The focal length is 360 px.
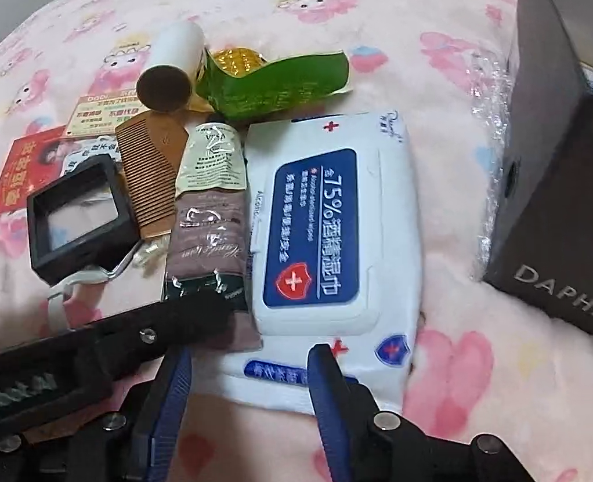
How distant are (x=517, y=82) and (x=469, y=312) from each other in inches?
5.68

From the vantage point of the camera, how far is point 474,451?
0.215 ft

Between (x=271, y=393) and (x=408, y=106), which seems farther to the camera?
(x=408, y=106)

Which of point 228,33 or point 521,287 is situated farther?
point 228,33

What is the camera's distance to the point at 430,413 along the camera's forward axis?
123mm

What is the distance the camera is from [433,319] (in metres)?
0.143

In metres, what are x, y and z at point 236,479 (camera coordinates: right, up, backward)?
(-0.022, -0.098, -0.123)

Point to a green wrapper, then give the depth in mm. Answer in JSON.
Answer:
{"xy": [281, 87], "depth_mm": 195}

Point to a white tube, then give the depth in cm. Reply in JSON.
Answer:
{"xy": [175, 64], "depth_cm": 21.6}

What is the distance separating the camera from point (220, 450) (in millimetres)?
130

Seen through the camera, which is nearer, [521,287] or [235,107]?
[521,287]

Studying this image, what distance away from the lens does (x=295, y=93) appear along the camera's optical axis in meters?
0.206

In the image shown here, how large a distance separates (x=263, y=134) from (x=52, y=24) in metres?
0.603

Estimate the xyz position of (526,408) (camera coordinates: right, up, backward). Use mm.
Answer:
(100, -67, -116)

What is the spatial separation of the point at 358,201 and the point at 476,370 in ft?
0.289

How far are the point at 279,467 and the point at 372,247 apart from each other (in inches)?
3.82

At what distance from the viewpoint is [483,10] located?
0.879ft

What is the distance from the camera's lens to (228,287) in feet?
0.453

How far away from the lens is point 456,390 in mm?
126
